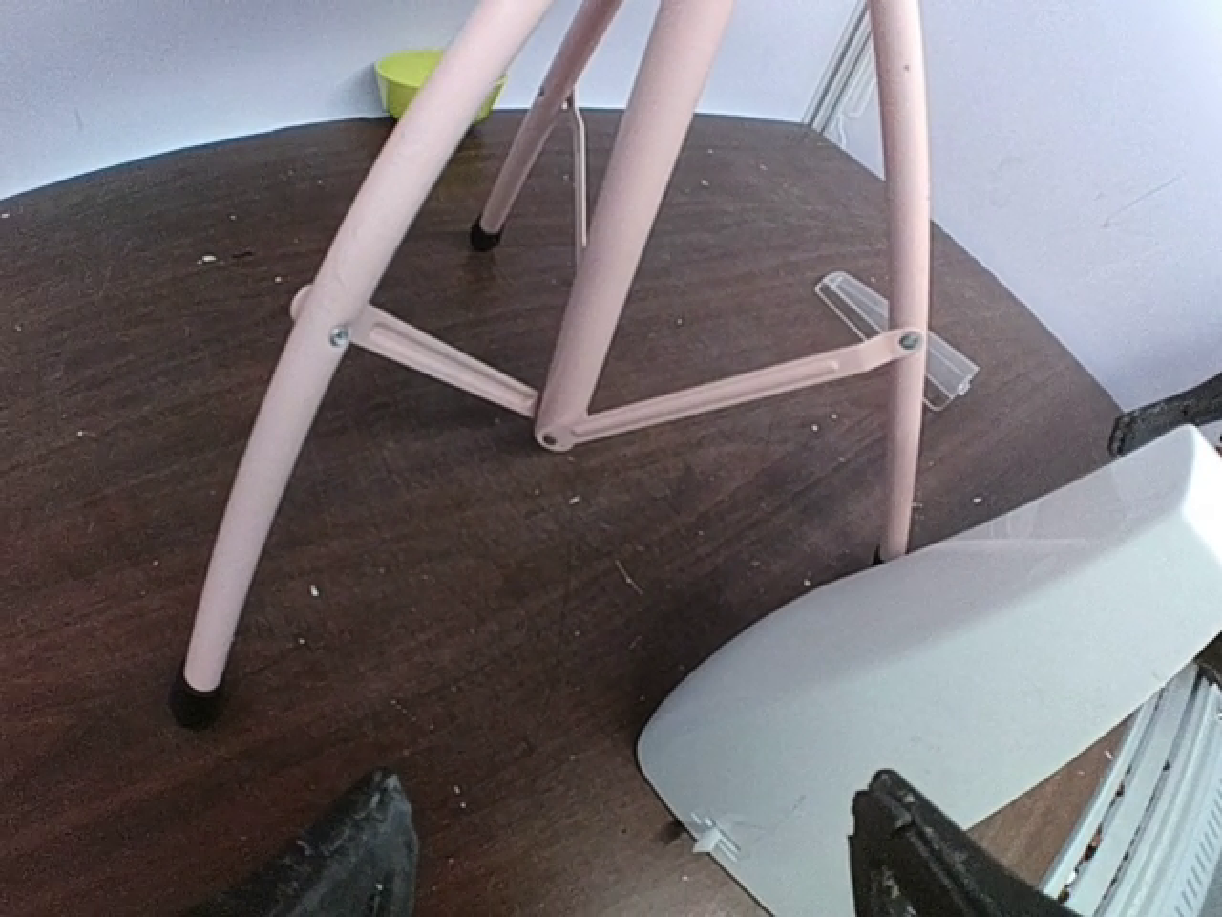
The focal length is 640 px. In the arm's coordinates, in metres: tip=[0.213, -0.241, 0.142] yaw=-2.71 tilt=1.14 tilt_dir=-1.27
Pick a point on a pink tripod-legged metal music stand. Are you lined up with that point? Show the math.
Pink tripod-legged metal music stand: at (333, 310)
Where the gripper would land, going straight down: (528, 871)
Offset right in the image ≈ -0.072 m
Offset up in the image ≈ 0.086 m
Image right, in the arm's axes = (cos(yaw), sin(yaw)) = (cos(-2.71), sin(-2.71)) = (-0.908, -0.418)
Image up, in the arm's axes = (-sin(yaw), cos(yaw)) = (0.418, -0.908)
Move = offset right × image right + offset up × image up = -0.072 × (-0.908, -0.418) + 0.086 × (0.418, -0.908) = (0.101, -0.048) m
New position = tip + move = (0.213, -0.241) + (0.101, -0.048) = (0.314, -0.289) m
Distance to move = √(0.101² + (-0.048)²) = 0.112 m
Lined up (within 0.02 m)? 0.112 ≥ 0.02, so no
